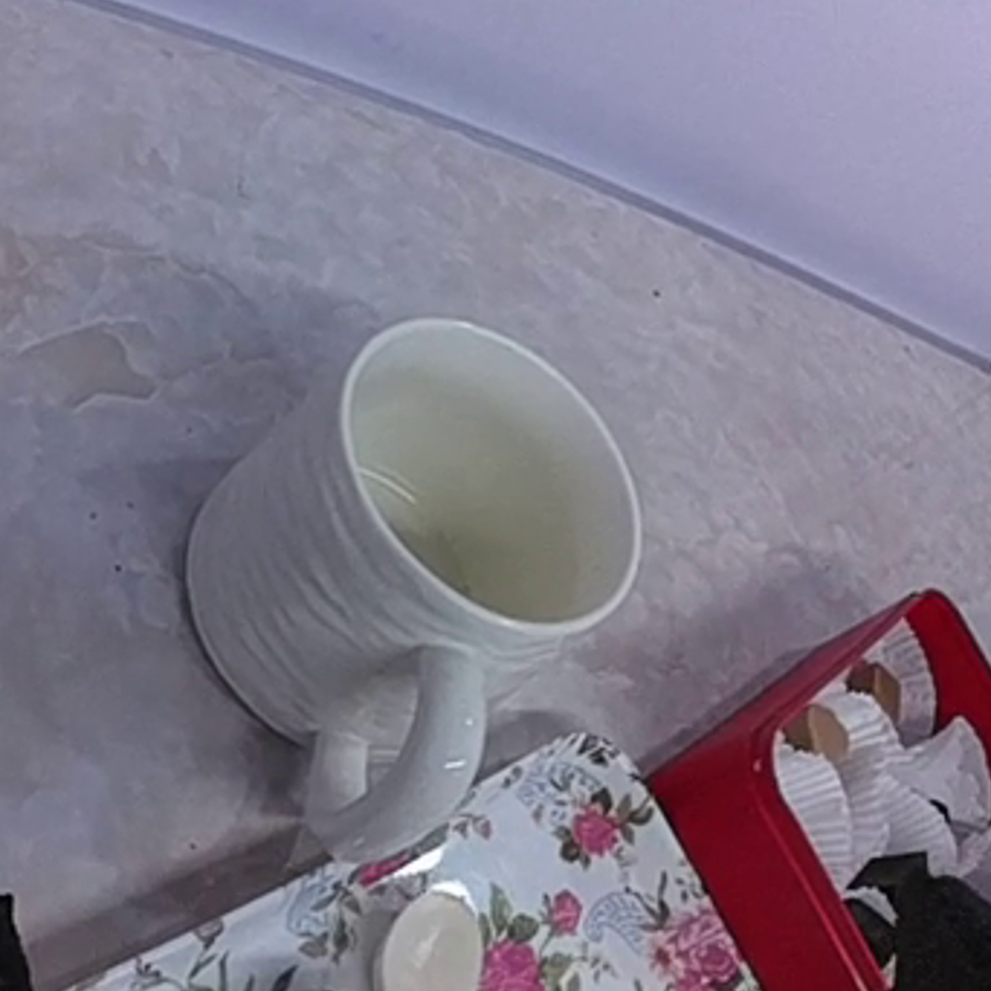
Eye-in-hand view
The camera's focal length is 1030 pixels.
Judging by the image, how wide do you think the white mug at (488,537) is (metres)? 0.084 metres
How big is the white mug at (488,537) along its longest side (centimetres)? 12.1 centimetres
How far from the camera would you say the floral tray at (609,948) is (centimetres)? 28.4 centimetres
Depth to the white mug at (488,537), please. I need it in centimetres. 29.6 centimetres
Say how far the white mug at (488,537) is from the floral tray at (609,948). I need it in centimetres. 13.2 centimetres
